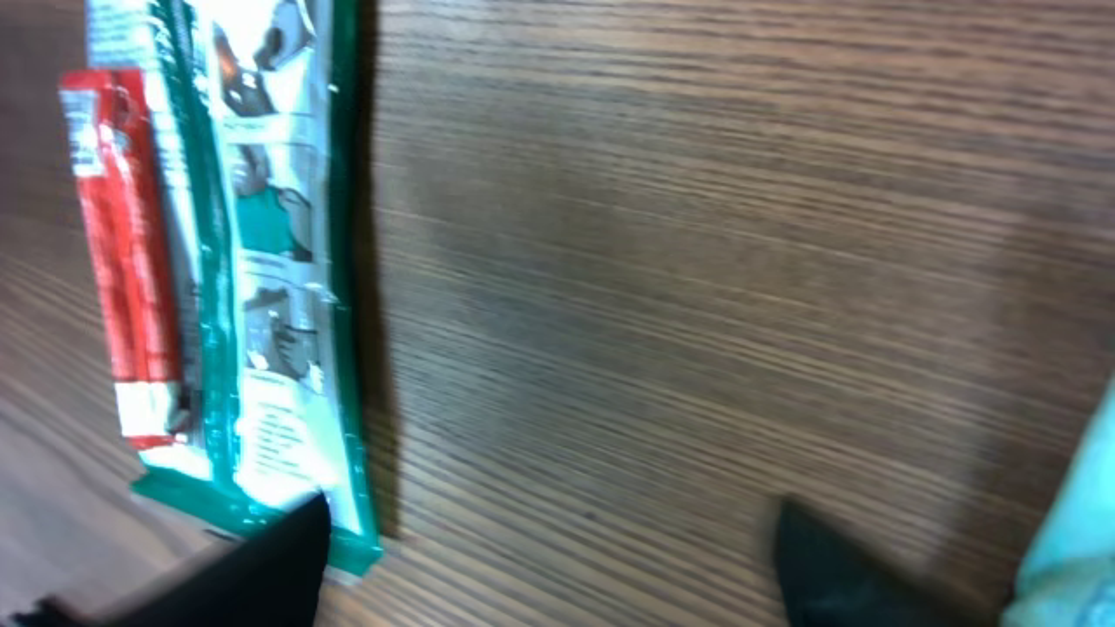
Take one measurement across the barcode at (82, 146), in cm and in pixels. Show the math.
True size ≈ 3.2 cm
Endpoints: (78, 92), (85, 177)
Size in pixels = √((85 - 78)² + (177 - 92)²) = 85 px
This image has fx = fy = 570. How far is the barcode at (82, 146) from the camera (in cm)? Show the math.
Depth = focal length · true size / size in pixels = 570 · 3.2 / 85 = 21.5 cm
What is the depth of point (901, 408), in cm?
14.0
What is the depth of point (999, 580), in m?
0.139
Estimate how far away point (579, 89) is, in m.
0.158
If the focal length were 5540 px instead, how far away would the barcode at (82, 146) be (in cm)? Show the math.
Depth = focal length · true size / size in pixels = 5540 · 3.2 / 85 = 208.6 cm
